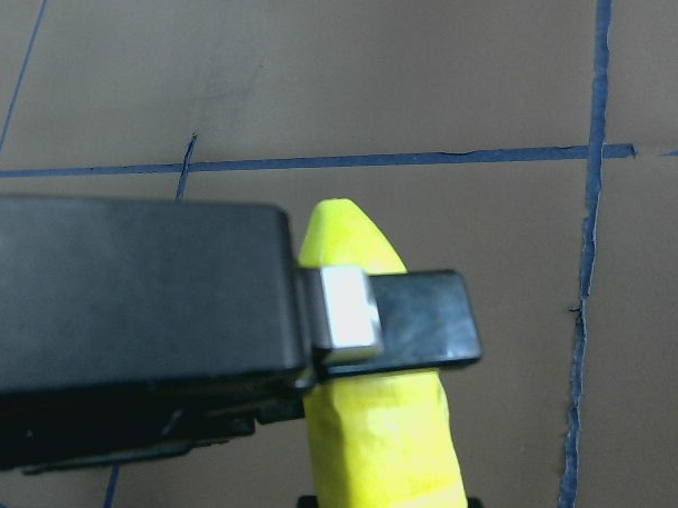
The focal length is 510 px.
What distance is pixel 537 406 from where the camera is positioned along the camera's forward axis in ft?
1.101

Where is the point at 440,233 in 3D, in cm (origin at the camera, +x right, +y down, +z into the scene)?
(7.8, -1.5, 39.6)

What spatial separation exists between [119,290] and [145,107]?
595 mm

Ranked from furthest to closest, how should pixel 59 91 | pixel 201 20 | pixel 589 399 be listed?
1. pixel 59 91
2. pixel 201 20
3. pixel 589 399

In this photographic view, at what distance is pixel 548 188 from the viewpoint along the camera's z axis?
1.195 feet

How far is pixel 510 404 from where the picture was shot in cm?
34.4

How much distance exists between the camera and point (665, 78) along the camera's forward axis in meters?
0.344

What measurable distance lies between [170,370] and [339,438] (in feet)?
0.159

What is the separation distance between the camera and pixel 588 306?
1.098ft

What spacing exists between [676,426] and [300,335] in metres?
0.298

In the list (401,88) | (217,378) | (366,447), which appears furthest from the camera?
(401,88)

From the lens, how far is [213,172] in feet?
1.748

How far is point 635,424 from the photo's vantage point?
0.308 metres

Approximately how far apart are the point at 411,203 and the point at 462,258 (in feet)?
0.207

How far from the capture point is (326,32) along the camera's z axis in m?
0.502

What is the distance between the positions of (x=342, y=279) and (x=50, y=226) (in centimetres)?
5.8

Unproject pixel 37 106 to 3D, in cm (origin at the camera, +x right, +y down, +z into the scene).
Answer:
(-43.5, -21.3, 74.0)

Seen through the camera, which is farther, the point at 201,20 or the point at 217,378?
the point at 201,20

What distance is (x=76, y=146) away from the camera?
667 millimetres

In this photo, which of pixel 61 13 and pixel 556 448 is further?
pixel 61 13

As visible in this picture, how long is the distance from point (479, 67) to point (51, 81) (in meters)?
0.625

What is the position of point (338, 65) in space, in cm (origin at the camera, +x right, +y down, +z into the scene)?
(-0.1, -17.9, 48.6)

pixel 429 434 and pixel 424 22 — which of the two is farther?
pixel 424 22
